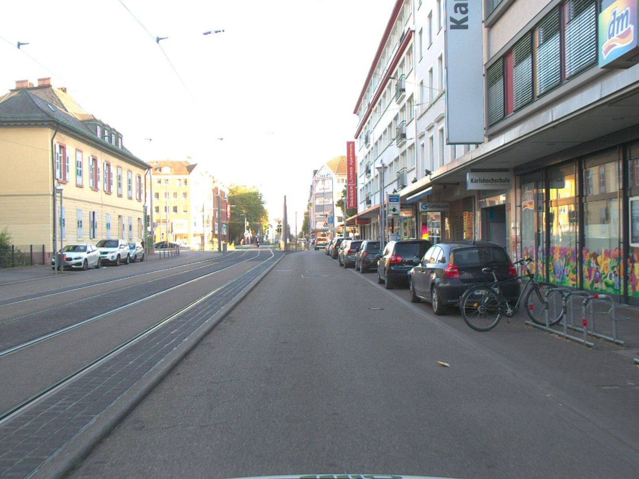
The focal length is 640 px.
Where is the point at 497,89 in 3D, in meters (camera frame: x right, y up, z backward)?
(5.94, 4.78, -21.51)

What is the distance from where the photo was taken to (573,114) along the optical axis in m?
11.8

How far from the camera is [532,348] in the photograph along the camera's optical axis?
903 centimetres

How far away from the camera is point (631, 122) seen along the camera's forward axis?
1211 cm

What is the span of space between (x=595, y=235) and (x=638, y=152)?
266 centimetres

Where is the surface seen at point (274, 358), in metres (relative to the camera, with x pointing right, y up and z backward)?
(-0.58, -1.48, -8.40)

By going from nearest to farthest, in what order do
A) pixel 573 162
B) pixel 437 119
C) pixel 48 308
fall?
1. pixel 48 308
2. pixel 573 162
3. pixel 437 119

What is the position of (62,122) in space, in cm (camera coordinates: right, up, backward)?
(-1727, 749, -4323)

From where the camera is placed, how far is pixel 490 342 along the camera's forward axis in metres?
9.74

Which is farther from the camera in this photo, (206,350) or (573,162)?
(573,162)

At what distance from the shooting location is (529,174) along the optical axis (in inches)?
736

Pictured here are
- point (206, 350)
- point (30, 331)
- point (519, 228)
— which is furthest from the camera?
point (519, 228)

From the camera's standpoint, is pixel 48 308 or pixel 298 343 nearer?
pixel 298 343

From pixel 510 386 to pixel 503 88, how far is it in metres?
15.7

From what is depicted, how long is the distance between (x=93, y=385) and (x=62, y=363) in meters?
1.53

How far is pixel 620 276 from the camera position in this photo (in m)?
13.6

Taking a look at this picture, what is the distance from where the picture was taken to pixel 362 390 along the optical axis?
21.9ft

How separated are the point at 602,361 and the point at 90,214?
154 ft

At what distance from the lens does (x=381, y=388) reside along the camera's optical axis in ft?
22.2

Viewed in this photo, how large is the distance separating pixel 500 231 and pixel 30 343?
59.4 ft

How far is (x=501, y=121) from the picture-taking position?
20615 millimetres

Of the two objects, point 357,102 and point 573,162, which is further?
point 357,102

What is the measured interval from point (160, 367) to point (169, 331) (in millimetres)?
2954
